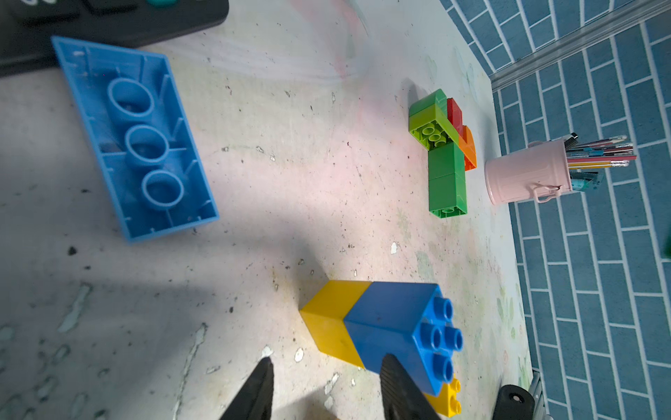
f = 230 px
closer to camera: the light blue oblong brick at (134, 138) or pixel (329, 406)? light blue oblong brick at (134, 138)
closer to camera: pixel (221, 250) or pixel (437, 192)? pixel (221, 250)
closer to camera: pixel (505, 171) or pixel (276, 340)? pixel (276, 340)
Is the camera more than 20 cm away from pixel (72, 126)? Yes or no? No
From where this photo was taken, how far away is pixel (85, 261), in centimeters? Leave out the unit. 8.8
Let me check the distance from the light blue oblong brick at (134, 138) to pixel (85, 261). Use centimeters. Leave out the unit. 4.7
